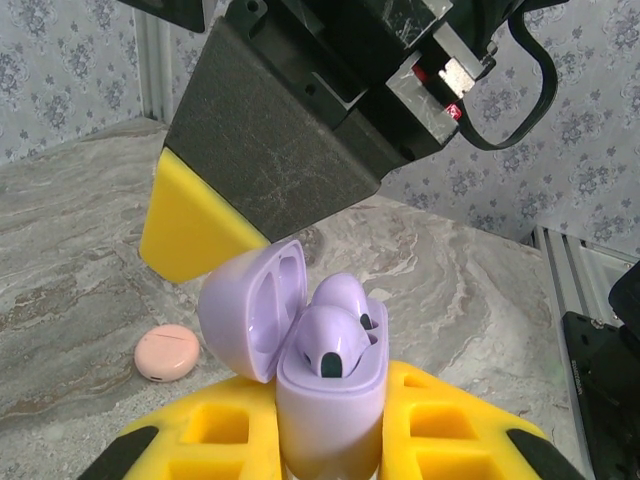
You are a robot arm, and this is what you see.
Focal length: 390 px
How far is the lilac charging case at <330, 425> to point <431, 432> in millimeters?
20 mm.
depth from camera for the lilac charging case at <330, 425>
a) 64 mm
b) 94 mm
a)
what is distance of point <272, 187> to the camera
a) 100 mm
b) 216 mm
a)
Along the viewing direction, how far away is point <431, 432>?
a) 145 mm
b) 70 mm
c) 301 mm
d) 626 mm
b)
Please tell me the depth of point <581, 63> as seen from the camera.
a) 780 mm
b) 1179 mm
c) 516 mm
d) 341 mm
c)
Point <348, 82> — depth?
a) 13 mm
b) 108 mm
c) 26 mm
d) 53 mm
b)
